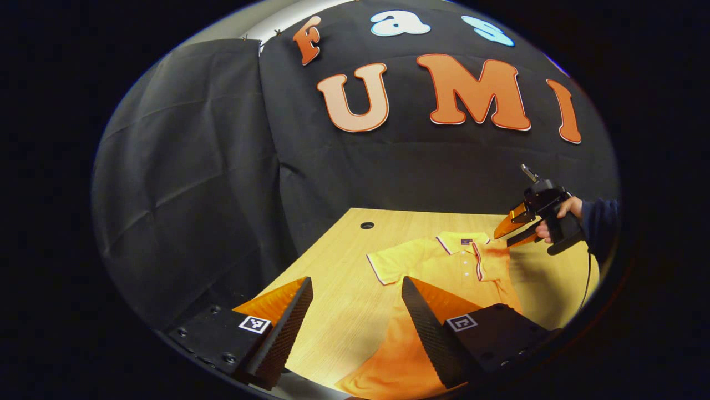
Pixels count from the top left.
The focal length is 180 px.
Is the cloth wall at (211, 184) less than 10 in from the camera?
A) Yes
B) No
B)
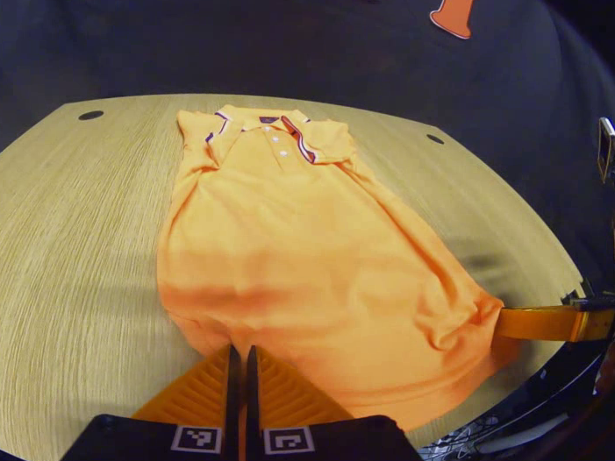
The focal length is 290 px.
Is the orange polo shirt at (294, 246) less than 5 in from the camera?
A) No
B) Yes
A)
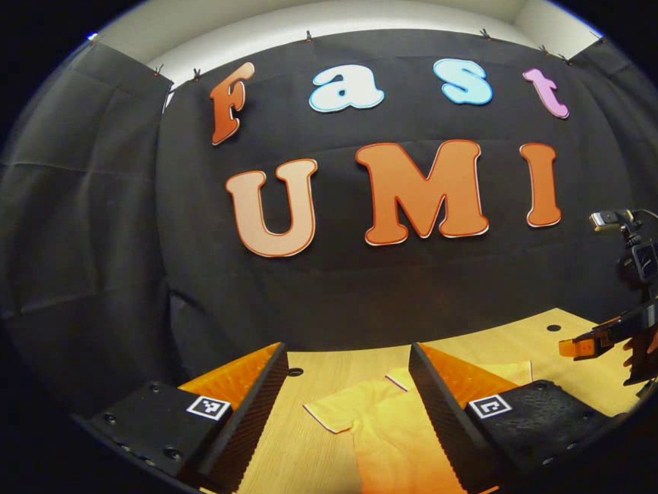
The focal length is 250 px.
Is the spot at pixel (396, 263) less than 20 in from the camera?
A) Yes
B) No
B)
